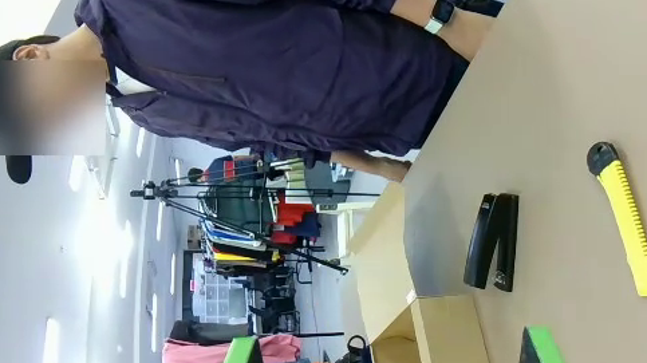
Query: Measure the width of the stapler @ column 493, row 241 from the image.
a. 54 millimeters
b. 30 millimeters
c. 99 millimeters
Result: a.
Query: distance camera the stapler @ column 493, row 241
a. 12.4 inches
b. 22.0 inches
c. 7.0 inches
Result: b.
